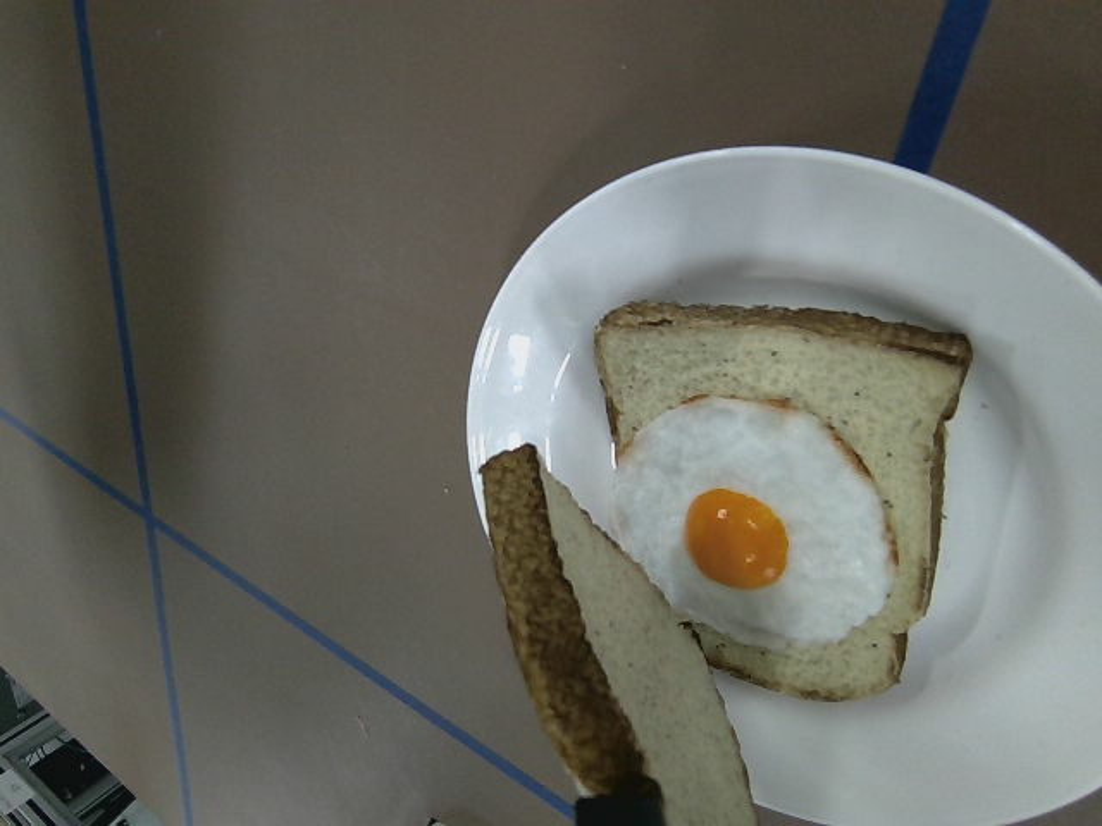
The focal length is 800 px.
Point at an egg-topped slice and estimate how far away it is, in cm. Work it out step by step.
Pixel: (748, 508)
Edge pixels: (663, 413), (851, 628)
Span in pixels = sqrt((851 - 663)^2 + (628 - 413)^2) = 286 px
Real span ≈ 8.8 cm
Depth = focal length * real span / span in pixels = 800 * 8.8 / 286 = 24.6 cm
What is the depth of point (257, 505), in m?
0.466
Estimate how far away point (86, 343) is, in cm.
51.1
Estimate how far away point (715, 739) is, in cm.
18.3
